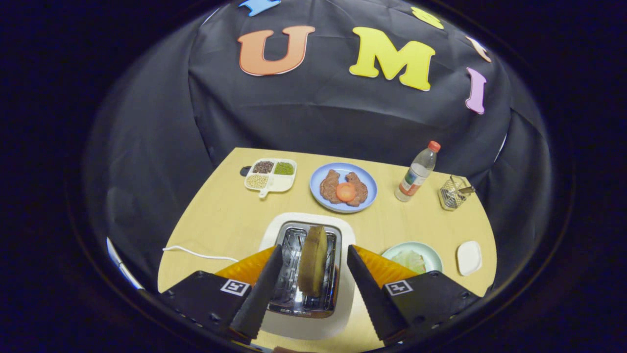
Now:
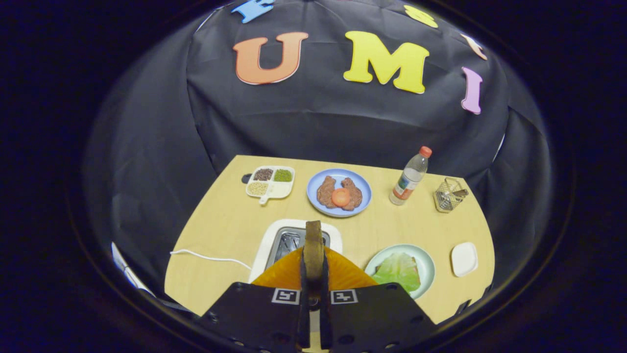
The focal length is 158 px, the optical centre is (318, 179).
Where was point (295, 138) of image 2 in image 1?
[297, 131]
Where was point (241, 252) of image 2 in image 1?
[238, 249]
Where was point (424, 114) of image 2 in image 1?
[429, 111]
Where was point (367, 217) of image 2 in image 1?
[372, 214]
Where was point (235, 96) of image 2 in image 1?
[237, 87]
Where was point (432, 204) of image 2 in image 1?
[437, 201]
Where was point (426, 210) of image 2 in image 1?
[432, 207]
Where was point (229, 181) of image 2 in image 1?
[227, 174]
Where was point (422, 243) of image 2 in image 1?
[429, 241]
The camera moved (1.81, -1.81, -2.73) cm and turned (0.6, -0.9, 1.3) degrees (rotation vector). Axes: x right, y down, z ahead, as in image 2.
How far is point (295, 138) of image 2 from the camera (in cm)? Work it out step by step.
Same point in image 1: (297, 131)
Lens distortion: too large to triangulate
Depth by eye ≈ 69.3 cm
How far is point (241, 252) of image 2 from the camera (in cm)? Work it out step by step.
Same point in image 1: (238, 249)
Lens distortion: too large to triangulate
Depth by eye ≈ 33.0 cm
